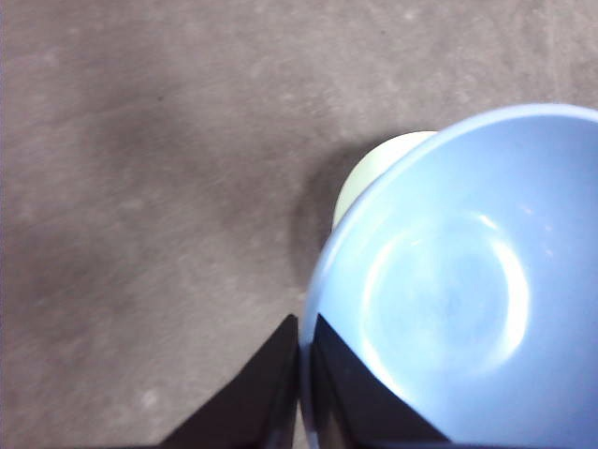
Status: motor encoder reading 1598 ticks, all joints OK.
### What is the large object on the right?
a bowl

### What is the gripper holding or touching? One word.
bowl

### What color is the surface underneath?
greyish brown

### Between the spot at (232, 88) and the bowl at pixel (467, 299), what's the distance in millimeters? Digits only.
274

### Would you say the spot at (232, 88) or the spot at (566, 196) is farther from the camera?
spot at (232, 88)

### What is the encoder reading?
1598 ticks

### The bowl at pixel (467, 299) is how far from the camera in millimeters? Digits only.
165

